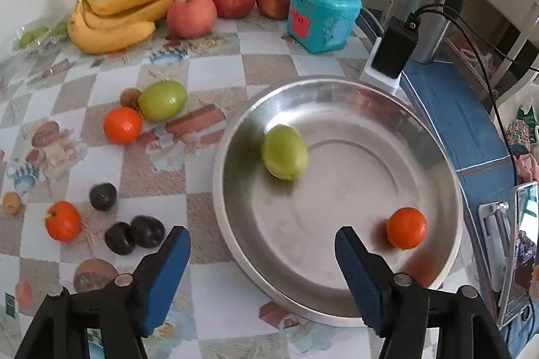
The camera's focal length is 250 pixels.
(1) Which direction, left or right in the image, do you nudge the orange at (405, 226) to move it nearer the green fruit at (283, 147)?
Solution: left
(2) Nudging the metal plate at (376, 161) so it sits nearer the image's vertical centre line means moving it which way, left or right?
Solution: left
(3) If the orange at (405, 226) were shoved to the right across the picture, would it head toward the edge or the middle?
Solution: the edge
